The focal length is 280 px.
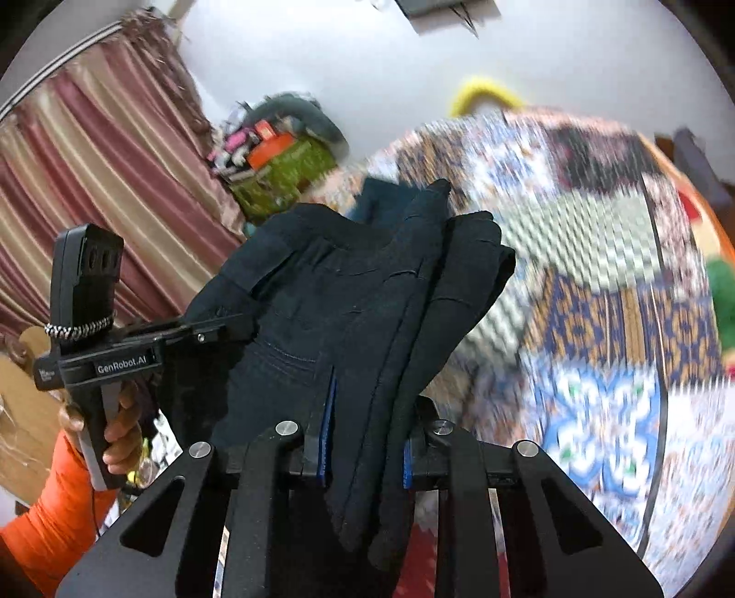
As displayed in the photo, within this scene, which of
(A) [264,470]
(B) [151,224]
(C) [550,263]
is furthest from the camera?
(B) [151,224]

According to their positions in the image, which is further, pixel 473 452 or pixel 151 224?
pixel 151 224

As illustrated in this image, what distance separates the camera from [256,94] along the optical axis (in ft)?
4.602

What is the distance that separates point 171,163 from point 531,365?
6.669ft

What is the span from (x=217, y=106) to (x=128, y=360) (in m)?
2.290

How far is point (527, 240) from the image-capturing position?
320mm

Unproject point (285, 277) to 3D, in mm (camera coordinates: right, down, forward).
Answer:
(-54, -21, 199)

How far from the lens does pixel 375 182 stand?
1.733 feet

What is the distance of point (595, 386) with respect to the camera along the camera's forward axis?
7.83 inches

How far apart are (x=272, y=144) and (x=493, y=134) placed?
1.229 metres

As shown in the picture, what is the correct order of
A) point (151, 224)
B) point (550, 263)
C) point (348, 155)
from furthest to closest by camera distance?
1. point (348, 155)
2. point (151, 224)
3. point (550, 263)

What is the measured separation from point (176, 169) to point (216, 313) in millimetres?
1839

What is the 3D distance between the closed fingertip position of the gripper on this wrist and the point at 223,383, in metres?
0.110

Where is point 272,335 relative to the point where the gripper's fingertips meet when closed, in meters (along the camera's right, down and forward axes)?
(-0.060, -0.017, 0.054)

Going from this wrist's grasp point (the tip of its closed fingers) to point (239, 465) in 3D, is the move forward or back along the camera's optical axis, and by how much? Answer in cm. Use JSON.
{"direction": "back", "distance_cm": 6.7}

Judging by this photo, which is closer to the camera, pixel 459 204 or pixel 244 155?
pixel 459 204

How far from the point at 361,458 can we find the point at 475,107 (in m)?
1.503

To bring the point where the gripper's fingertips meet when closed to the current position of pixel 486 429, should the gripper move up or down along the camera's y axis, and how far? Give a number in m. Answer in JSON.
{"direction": "down", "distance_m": 0.076}

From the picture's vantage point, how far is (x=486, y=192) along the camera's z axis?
19.50 inches

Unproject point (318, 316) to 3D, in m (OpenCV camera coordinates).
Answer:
(-0.027, 0.006, 0.179)

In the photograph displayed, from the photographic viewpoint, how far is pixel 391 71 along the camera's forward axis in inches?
41.63

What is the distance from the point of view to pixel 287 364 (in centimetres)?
16.4

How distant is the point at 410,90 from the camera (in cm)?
112.0

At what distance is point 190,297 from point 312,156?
1111mm

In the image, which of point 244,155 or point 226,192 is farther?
point 226,192

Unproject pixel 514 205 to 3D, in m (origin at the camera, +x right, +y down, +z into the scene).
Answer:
(0.258, -0.170, 0.405)

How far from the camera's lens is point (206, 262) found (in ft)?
5.043
